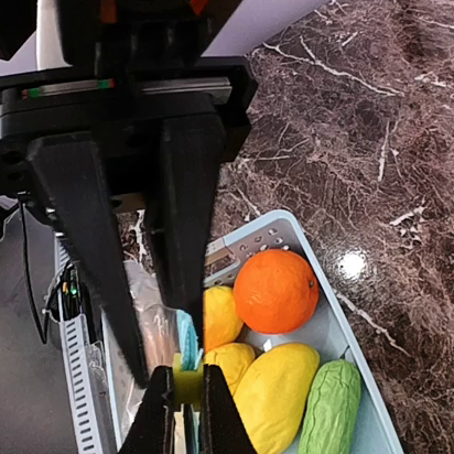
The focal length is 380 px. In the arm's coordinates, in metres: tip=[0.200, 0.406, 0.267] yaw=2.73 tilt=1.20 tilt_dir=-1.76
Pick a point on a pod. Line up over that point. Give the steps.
Pod: at (328, 410)
Where the gripper would land: (188, 382)
Offset right in the picture ≈ 0.001 m
Offset up in the picture ≈ 0.005 m (as if seen from straight overhead; perspective puts the point's pixel below the landing spot)
Picture right, in the arm's axes = (cos(yaw), sin(yaw)) = (cos(2.73), sin(2.73)) = (-0.916, 0.400)
Picture up, in the arm's axes = (-sin(yaw), cos(yaw)) = (-0.400, -0.916)
Move = offset right × picture right + offset up × picture up = 0.001 × (-0.916, 0.400) + 0.005 × (-0.400, -0.916) = (-0.003, -0.004) m
New position = tip + move = (0.200, 0.406) + (-0.003, -0.004) = (0.197, 0.402) m
Length of the move = √((-0.003)² + (-0.004)²) = 0.005 m
Lined up to begin with (within 0.02 m)? 0.005 < 0.02, so yes
